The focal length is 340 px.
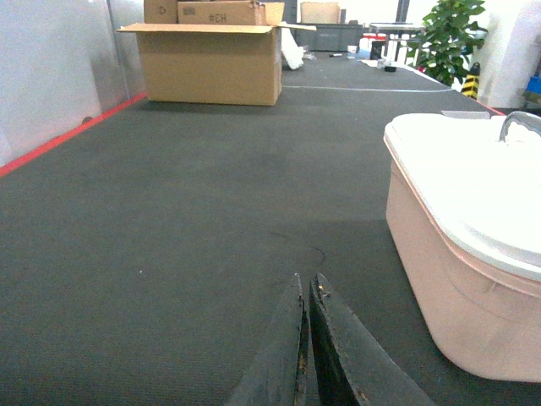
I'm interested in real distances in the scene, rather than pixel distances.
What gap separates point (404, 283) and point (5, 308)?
46.4 centimetres

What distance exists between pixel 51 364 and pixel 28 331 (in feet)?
0.189

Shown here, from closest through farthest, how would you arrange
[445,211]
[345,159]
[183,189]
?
[445,211] < [183,189] < [345,159]

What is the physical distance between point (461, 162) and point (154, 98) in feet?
3.707

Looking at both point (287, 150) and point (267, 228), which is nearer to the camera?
point (267, 228)

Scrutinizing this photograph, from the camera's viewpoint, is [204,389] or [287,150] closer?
[204,389]

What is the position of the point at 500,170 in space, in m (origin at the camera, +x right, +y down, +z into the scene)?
(0.210, -0.037, 0.318)

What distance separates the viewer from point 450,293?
0.287 m

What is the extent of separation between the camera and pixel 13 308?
38.2cm

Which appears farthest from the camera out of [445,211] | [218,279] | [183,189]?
[183,189]

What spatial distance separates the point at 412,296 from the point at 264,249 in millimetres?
198

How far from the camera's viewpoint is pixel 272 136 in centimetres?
90.4

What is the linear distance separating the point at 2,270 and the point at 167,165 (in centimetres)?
36.4

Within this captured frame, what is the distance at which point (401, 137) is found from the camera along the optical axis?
40.3 cm

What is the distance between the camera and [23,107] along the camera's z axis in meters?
0.794

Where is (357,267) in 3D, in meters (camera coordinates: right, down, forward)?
(0.105, 0.075, 0.443)

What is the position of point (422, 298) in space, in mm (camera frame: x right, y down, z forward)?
(152, 93, 355)

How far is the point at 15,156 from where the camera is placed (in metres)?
0.777

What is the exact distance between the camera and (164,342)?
0.345 metres

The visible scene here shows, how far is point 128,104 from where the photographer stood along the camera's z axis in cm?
121.1

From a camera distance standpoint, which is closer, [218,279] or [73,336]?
[73,336]

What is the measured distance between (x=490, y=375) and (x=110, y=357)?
0.354 m

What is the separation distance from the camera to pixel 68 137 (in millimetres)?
910
